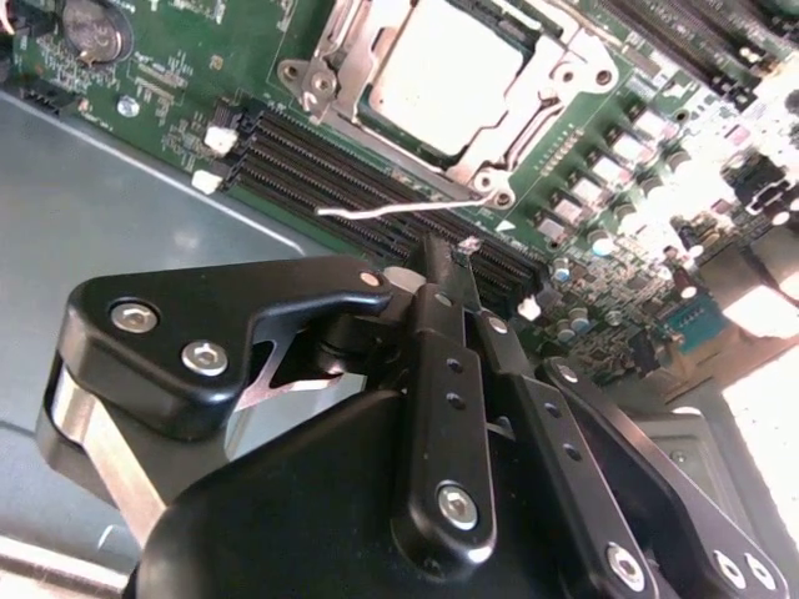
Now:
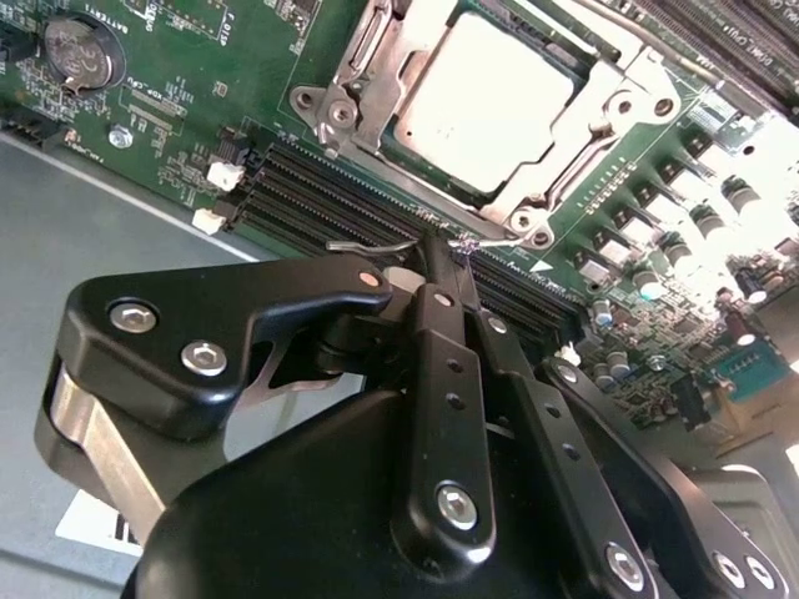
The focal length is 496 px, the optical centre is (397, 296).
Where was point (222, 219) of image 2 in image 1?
[219, 179]
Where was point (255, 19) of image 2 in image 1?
[247, 0]
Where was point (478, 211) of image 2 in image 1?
[445, 173]
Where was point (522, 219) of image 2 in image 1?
[484, 180]
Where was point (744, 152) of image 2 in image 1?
[677, 119]
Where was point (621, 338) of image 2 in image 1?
[580, 295]
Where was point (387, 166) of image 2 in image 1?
[364, 132]
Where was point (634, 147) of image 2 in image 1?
[580, 114]
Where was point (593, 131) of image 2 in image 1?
[543, 99]
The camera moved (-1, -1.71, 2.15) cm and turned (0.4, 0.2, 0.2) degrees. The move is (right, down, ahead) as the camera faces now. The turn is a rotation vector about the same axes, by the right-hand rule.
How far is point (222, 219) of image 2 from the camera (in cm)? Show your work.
Match in image 1: (219, 179)
Lens distortion: small
Without the rotation = (219, 179) rotated by (-0.4, -0.2, -0.2) degrees = (217, 183)
Shift in y = 183 - 219 = -36 px
Pixels from centre = 183 - 296 = -113 px
Depth = (focal length * move down - pixels from centre * move ahead) / shift = (496 * (-1.71) - (-113) * 2.15) / (-36) = (-848.16 - (-242.95)) / (-36) = -605.21 / (-36) = 16.8 cm
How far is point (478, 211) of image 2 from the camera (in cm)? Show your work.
Match in image 1: (445, 173)
Lens distortion: small
Without the rotation = (445, 173) rotated by (-0.4, -0.2, -0.2) degrees = (443, 177)
Shift in x = 443 - 478 = -35 px
Pixels from centre = 443 - 397 = 46 px
Depth = (focal length * move right - pixels from centre * move ahead) / shift = (496 * (-1) - 46 * 2.15) / (-35) = (-496 - 98.9) / (-35) = -594.9 / (-35) = 17.0 cm
